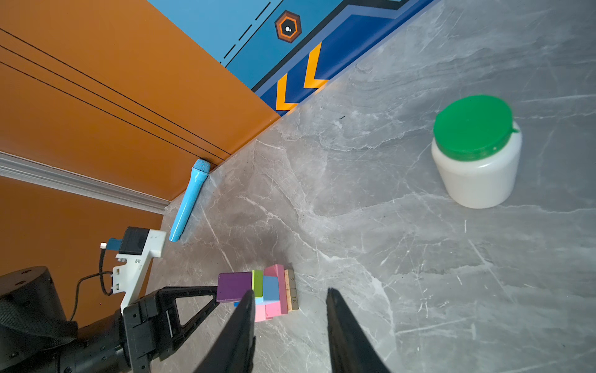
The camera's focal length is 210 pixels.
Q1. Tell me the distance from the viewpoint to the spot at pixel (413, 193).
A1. 24.3 centimetres

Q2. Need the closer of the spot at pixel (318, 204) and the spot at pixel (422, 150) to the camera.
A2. The spot at pixel (422, 150)

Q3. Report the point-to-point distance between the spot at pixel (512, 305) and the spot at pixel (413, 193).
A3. 11.5 centimetres

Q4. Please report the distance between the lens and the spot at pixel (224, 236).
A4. 47.0 centimetres

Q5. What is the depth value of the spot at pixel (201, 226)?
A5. 55.5 centimetres

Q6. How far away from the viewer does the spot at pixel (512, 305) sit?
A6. 16.8 centimetres

